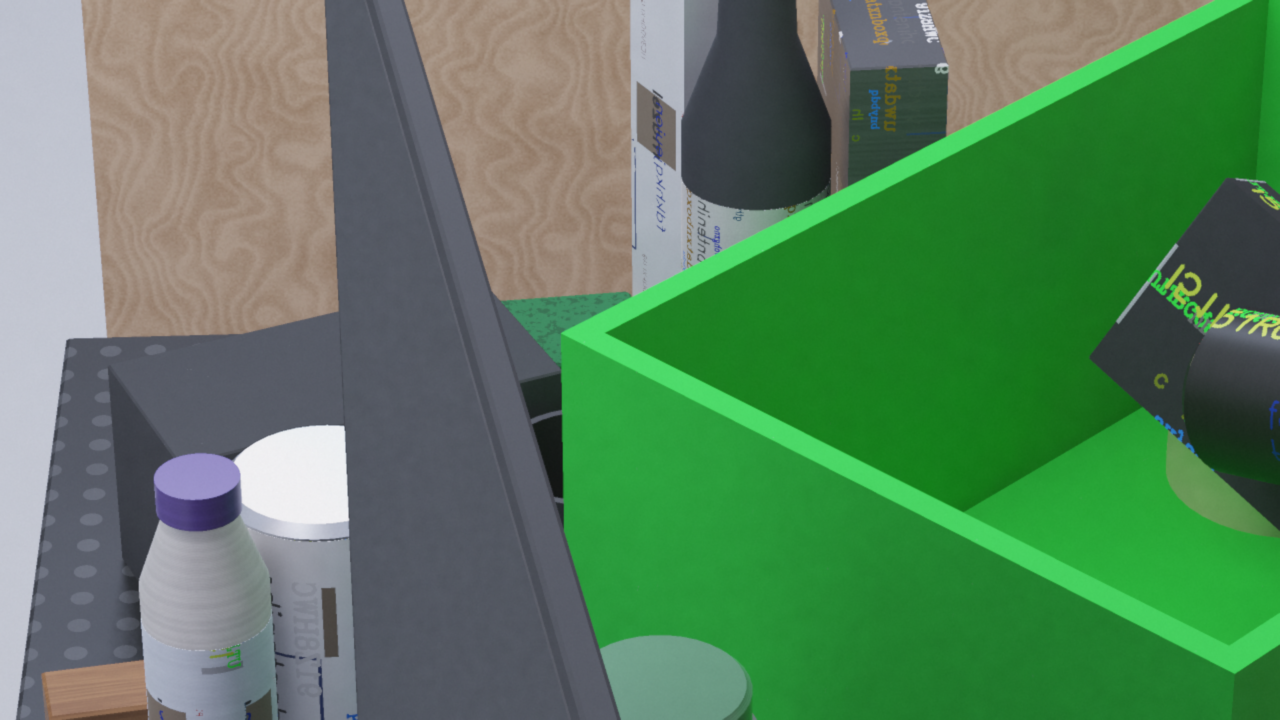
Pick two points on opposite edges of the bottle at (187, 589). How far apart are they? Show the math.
Real span: about 4.5 cm
Endpoints: (139, 593), (269, 584)
Span in the image = sqrt((269 - 139)^2 + (593 - 584)^2) = 130 px
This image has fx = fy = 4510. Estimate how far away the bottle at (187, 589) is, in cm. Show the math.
Depth = focal length * real span / span in the image = 4510 * 4.5 / 130 = 156.1 cm
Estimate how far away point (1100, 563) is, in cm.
176.0
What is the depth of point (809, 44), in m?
2.18
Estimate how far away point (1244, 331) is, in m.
1.65
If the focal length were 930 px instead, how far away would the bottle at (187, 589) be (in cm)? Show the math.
Depth = focal length * real span / span in the image = 930 * 4.5 / 130 = 32.2 cm
